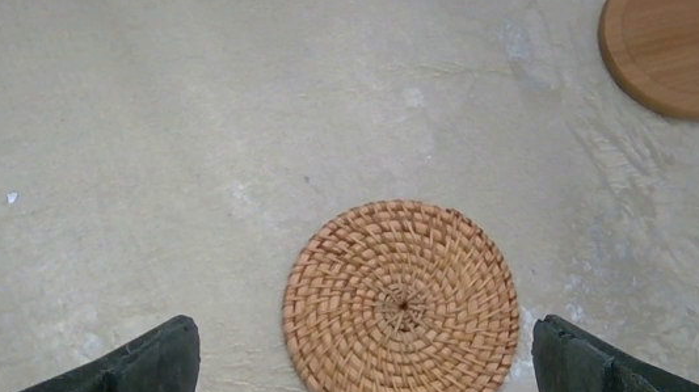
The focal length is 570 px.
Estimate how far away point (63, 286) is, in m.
0.258
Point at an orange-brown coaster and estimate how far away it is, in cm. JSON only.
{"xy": [682, 30], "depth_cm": 29.7}
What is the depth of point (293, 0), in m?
0.297
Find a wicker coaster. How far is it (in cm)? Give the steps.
Location: (400, 308)
Edge pixels: (283, 317), (518, 317)
Span in pixels = 518 - 283 = 235 px
Actual span ≈ 10.6 cm
Distance from the camera = focal length × actual span / span in pixels = 570 × 10.6 / 235 = 25.7 cm
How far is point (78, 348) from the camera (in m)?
0.252
